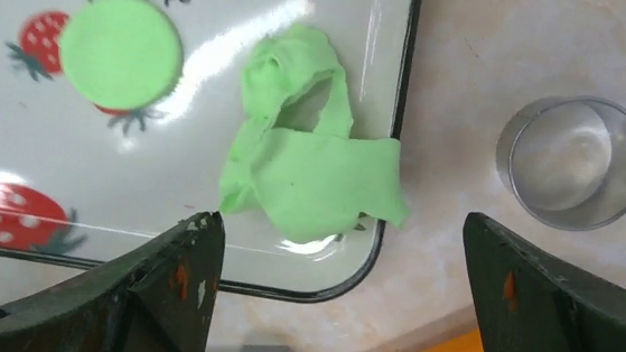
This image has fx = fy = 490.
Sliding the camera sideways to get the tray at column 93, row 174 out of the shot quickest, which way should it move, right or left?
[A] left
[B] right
B
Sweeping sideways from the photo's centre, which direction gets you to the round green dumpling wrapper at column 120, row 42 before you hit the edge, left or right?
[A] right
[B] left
B
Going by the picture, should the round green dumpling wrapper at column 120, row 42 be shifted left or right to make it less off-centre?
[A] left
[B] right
B
